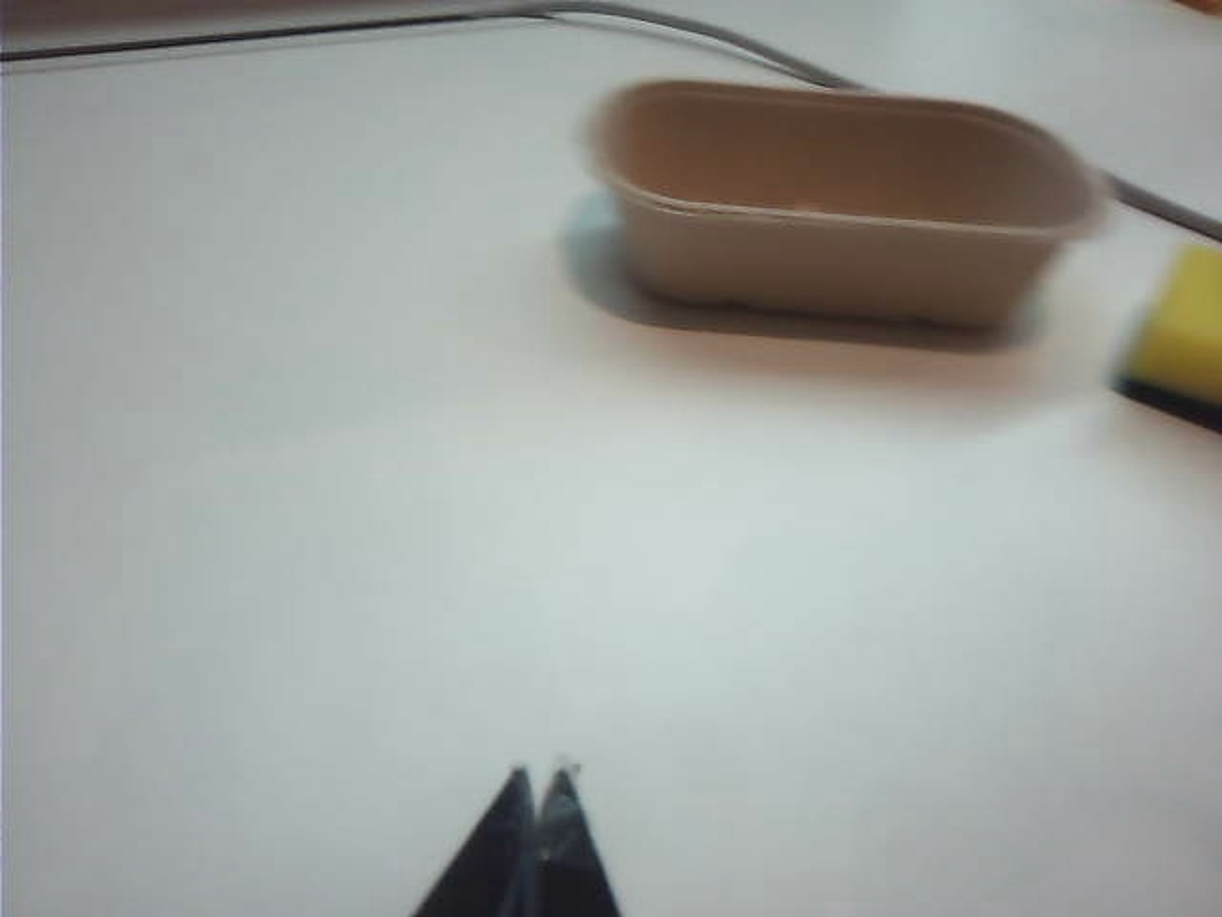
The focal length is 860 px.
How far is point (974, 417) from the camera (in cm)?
29.0
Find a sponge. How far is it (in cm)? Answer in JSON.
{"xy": [1184, 329], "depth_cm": 28.5}
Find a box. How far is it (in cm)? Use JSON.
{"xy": [842, 199], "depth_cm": 37.0}
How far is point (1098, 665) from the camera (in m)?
0.222
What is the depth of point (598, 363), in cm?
29.8
